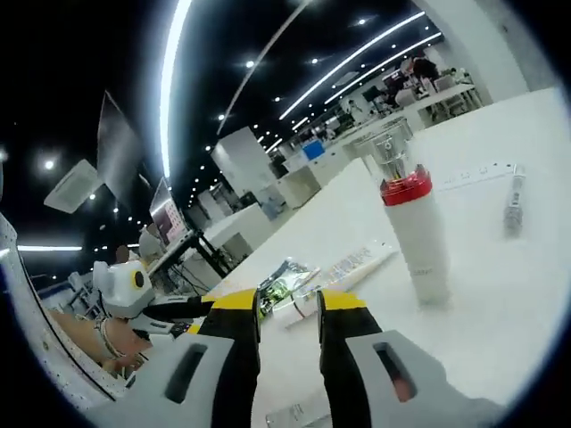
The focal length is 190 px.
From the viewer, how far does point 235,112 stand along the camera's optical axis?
4.101 meters

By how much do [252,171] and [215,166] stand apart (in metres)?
1.318

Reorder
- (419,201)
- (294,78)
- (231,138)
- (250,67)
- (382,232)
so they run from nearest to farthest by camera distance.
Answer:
(419,201) → (382,232) → (250,67) → (294,78) → (231,138)

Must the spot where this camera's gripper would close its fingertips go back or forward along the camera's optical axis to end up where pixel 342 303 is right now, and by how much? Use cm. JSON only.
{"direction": "back", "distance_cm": 3.7}

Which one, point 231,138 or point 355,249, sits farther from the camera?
point 231,138

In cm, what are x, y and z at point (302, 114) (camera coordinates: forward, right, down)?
(538.4, 40.2, -299.6)

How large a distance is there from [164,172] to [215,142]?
1702 mm

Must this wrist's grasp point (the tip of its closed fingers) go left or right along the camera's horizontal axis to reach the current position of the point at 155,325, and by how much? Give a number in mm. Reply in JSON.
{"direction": "left", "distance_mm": 170}

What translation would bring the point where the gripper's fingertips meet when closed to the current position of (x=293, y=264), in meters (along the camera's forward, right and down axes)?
(0.260, -0.001, 0.059)

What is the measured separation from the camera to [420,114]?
154.6cm

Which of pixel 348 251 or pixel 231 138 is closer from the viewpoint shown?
pixel 348 251

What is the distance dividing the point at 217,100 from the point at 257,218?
104.84 inches

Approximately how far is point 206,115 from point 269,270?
13.172 feet

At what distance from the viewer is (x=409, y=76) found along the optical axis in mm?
2816

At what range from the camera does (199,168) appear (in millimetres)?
5047

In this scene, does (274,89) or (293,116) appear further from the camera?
(293,116)

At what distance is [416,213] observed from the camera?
10.1cm

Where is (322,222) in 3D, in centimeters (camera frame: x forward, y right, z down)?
(50.9, 9.1, 3.4)

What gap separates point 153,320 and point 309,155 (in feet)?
10.426

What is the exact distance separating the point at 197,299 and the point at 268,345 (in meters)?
0.123

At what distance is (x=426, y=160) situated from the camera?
0.401 meters

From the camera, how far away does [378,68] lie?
3837 mm

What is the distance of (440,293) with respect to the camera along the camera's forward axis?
0.372ft

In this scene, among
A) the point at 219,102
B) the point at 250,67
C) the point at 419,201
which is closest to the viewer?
the point at 419,201

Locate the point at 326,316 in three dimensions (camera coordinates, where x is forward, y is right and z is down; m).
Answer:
(0.081, 0.019, 0.052)

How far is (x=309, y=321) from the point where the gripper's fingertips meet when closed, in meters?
0.134

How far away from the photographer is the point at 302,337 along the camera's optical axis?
20.0 cm
